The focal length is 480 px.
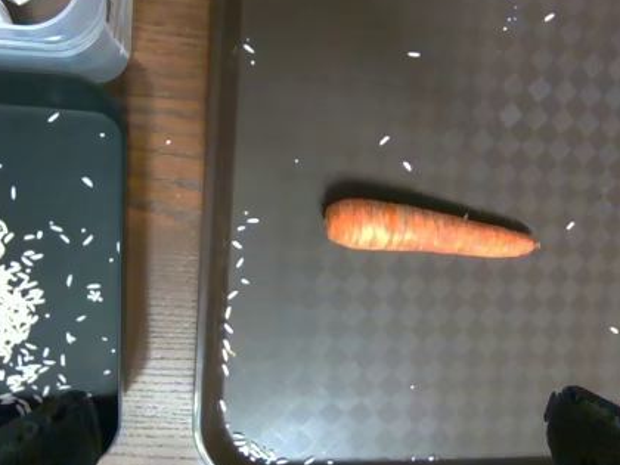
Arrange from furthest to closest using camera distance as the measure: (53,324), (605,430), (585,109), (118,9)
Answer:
(585,109)
(53,324)
(118,9)
(605,430)

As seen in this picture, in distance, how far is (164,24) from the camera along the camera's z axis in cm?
25.8

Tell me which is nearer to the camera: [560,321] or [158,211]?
[158,211]

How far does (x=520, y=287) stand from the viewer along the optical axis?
296 mm

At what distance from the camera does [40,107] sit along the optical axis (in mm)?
250

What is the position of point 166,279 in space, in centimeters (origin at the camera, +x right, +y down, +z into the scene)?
(-8.0, 2.6, 26.7)

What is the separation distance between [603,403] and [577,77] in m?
0.272

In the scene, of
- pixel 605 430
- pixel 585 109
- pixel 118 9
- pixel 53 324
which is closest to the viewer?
pixel 605 430

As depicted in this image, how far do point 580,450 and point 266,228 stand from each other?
0.674ft

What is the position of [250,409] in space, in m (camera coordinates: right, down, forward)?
(-0.035, 0.103, 0.276)

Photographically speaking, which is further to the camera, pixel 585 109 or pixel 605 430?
pixel 585 109

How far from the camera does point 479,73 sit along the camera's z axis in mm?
284

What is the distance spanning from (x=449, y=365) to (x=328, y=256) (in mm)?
103

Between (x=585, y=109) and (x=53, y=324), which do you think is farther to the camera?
(x=585, y=109)

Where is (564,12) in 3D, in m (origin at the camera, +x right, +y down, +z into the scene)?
(0.155, -0.134, 0.289)

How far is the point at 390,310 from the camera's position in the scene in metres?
0.285

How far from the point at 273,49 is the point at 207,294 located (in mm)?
140

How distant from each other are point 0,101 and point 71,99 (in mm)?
34

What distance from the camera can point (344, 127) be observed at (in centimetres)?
27.4

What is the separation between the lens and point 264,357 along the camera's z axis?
0.904 feet

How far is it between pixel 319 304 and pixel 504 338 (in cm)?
12.0

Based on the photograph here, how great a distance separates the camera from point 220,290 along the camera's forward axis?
0.269m

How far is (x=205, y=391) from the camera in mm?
271
